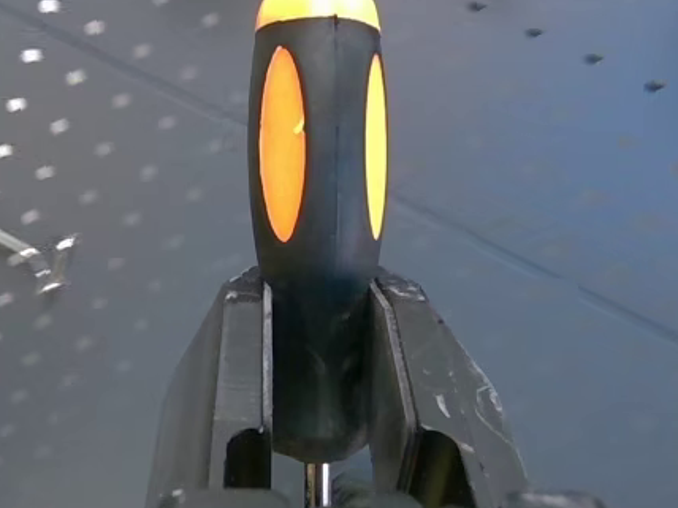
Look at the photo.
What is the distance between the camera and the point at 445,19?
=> 25.3 centimetres.
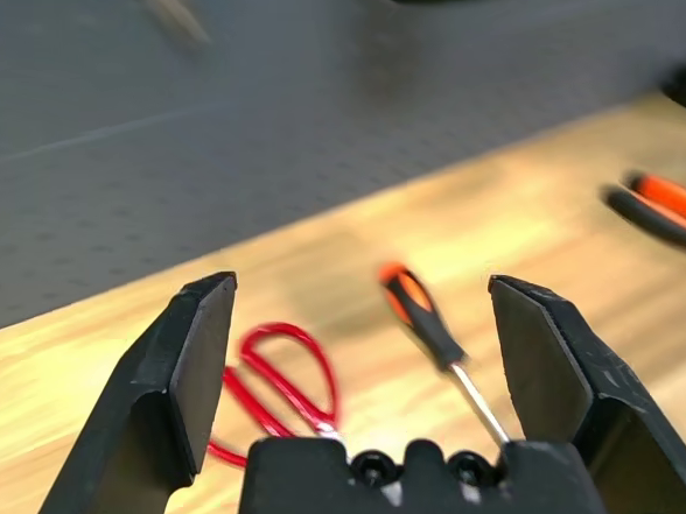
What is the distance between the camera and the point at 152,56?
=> 24.4 centimetres.
